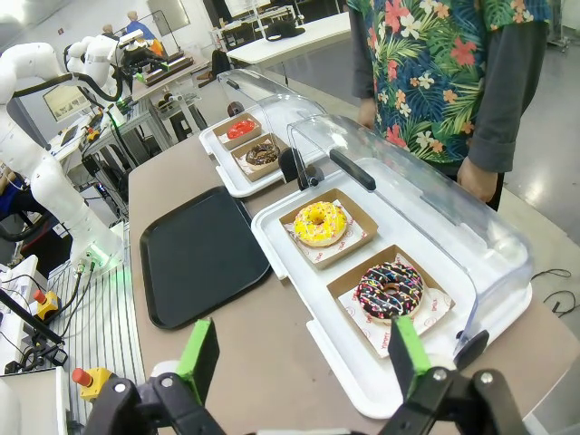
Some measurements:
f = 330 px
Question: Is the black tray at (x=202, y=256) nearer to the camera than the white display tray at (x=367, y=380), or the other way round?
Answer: The white display tray

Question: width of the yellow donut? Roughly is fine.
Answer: 9cm

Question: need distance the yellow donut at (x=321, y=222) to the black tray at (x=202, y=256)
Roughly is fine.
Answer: 25cm

